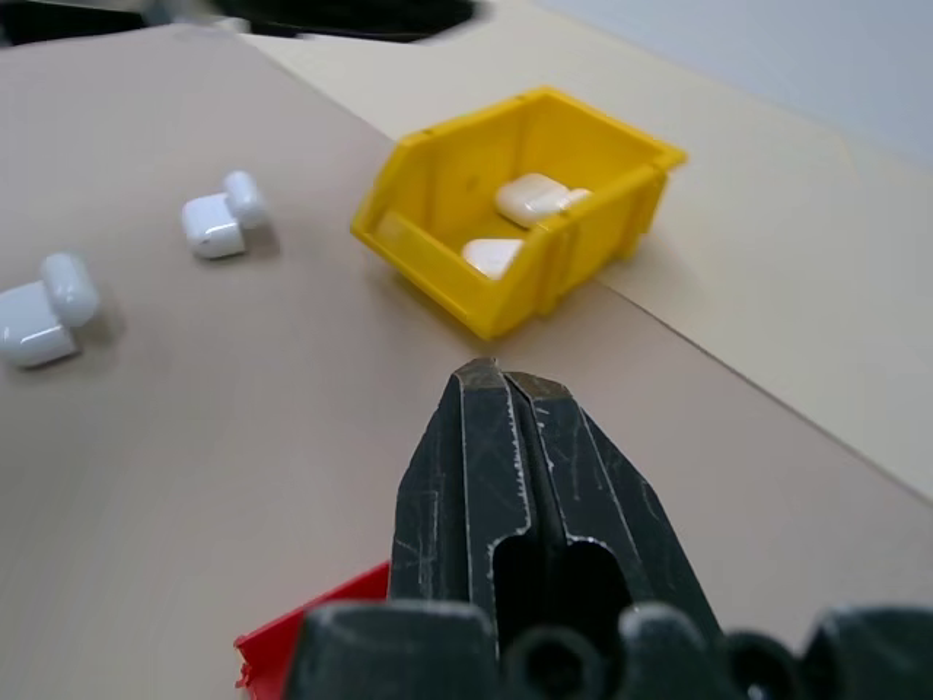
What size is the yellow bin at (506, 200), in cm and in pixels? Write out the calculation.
Real span ≈ 14.8 cm
Edge pixels: (402, 138), (608, 260)
Apparent span = √((608 − 402)² + (260 − 138)²) = 239 px
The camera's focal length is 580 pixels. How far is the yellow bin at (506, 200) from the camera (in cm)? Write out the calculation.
Depth = focal length × real span ÷ apparent span = 580 × 14.8 ÷ 239 = 35.9 cm
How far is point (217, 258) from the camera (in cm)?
35.6
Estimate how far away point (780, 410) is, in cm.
30.8
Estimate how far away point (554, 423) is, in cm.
7.1
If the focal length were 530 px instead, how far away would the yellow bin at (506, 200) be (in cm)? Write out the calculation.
Depth = focal length × real span ÷ apparent span = 530 × 14.8 ÷ 239 = 32.8 cm
